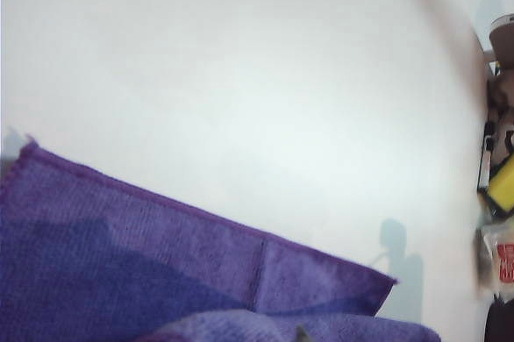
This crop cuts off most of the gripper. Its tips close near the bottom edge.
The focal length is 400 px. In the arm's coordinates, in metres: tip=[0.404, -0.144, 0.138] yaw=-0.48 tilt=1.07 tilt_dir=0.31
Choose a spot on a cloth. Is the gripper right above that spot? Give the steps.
Cloth: pixel (132, 260)
Spot straight below the gripper: (69, 302)
Error right in the picture ≈ 0.025 m
Error up in the picture ≈ 0.015 m
Picture right, in the arm's axes = (cos(yaw), sin(yaw)) = (cos(-0.48), sin(-0.48)) = (0.887, -0.462)
Picture up, in the arm's axes = (-sin(yaw), cos(yaw)) = (0.462, 0.887)
Move = error right × picture right + error up × picture up = 0.025 × (0.887, -0.462) + 0.015 × (0.462, 0.887) = (0.029, 0.002) m
Target = tip + move = (0.404, -0.144) + (0.029, 0.002) = (0.433, -0.142) m
Distance to move = √(0.029² + 0.002²) = 0.029 m
Lined up (within 0.02 m)? 0.029 ≥ 0.02, so no
